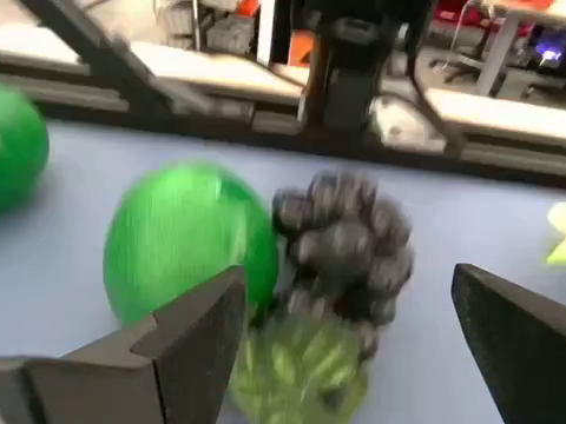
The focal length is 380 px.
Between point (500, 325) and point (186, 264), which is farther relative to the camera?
point (186, 264)

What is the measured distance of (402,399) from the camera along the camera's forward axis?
0.482ft

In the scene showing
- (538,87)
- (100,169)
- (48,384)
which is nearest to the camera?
(48,384)

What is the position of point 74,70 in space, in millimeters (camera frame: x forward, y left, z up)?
(302, 158, 109)

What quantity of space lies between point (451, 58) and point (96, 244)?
11.376 ft

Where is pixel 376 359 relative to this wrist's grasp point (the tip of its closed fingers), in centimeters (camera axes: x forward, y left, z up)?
(5.1, -2.1, -4.4)

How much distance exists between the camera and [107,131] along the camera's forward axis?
273mm

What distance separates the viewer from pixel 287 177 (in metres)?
0.254

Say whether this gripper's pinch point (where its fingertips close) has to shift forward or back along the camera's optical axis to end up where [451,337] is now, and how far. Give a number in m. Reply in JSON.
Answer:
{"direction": "forward", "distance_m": 0.063}

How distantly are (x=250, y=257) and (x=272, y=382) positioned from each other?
0.131ft

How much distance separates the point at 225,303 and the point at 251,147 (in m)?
0.202

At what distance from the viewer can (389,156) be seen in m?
0.279

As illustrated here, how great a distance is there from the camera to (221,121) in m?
0.275

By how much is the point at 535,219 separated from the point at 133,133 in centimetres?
28.6

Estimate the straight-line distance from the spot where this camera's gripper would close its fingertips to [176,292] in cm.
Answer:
5.3

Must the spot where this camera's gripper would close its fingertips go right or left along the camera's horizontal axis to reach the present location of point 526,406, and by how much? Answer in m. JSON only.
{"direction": "right", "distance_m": 0.030}

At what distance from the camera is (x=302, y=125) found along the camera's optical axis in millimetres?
283

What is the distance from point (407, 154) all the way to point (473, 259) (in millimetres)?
98

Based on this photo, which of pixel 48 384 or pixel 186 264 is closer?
pixel 48 384

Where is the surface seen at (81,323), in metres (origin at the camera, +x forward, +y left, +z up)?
(0.160, 0.081, -0.045)

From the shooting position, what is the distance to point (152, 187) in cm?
13.6

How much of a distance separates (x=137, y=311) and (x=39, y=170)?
0.120m

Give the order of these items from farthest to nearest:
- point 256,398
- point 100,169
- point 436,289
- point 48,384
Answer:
point 100,169
point 436,289
point 256,398
point 48,384

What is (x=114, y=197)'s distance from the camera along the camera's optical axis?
222mm

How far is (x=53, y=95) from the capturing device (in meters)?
0.281

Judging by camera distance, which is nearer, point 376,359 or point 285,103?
point 376,359

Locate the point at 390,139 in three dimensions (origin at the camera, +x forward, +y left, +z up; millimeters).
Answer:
(280, -81, 54)
